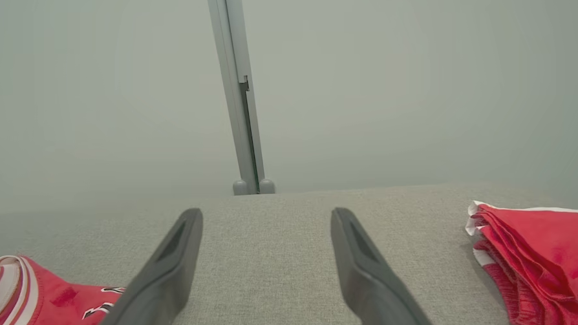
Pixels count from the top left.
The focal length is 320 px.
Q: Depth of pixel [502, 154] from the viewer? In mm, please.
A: 785 mm.
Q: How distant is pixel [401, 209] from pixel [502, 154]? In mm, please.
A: 498 mm.
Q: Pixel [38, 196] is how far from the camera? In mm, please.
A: 887 mm.
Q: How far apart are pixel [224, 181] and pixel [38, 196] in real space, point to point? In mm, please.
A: 586 mm.
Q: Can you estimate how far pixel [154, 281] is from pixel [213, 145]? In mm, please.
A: 761 mm.
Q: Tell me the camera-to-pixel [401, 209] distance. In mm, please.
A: 435 mm.
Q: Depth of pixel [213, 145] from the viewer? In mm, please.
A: 808 mm.
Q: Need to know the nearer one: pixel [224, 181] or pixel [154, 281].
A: Pixel [154, 281].
